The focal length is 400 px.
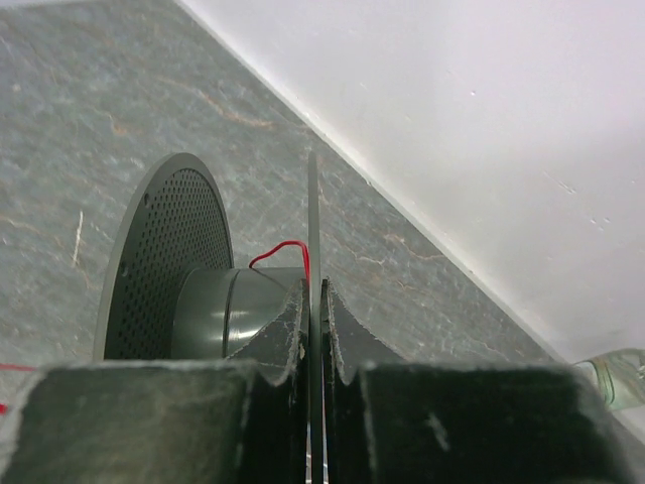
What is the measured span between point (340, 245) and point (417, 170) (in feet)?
0.605

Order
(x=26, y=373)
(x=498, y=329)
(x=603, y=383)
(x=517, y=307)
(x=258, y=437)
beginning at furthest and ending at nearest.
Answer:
(x=517, y=307) → (x=498, y=329) → (x=603, y=383) → (x=26, y=373) → (x=258, y=437)

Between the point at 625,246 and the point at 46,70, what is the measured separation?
30.76 inches

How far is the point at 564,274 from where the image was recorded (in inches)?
21.78

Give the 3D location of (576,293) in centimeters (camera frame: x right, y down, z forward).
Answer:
(36.5, 7.3, 55.6)

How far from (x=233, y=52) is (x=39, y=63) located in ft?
0.967

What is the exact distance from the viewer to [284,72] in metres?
0.676

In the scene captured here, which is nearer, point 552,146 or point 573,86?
point 573,86

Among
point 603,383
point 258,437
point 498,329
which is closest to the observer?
point 258,437

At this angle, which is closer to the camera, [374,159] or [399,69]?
[399,69]

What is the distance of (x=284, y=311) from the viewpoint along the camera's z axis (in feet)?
0.362

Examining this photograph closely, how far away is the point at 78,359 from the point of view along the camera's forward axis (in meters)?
0.355

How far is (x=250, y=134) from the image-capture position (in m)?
0.595

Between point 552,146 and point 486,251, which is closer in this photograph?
point 552,146

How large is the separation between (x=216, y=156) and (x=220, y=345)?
0.423 m

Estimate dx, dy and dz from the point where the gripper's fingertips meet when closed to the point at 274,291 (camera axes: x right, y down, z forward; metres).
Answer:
(-0.019, 0.004, 0.029)

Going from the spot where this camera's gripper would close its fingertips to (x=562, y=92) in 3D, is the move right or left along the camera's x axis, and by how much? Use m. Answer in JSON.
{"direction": "right", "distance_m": 0.282}

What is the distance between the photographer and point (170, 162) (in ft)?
0.565

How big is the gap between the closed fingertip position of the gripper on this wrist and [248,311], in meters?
0.040

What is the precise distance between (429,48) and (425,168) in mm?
169

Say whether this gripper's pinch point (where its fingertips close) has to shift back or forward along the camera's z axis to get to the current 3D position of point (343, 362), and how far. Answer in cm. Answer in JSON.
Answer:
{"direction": "back", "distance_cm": 7.4}

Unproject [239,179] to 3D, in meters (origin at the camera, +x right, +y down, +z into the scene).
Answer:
(-0.111, -0.086, 0.540)

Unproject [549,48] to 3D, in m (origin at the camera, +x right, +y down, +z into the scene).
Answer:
(0.258, -0.218, 0.439)

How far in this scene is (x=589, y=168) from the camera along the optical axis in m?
0.472

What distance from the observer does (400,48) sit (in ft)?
1.769

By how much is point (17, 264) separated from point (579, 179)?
632 millimetres

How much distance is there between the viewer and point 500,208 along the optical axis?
0.563 meters
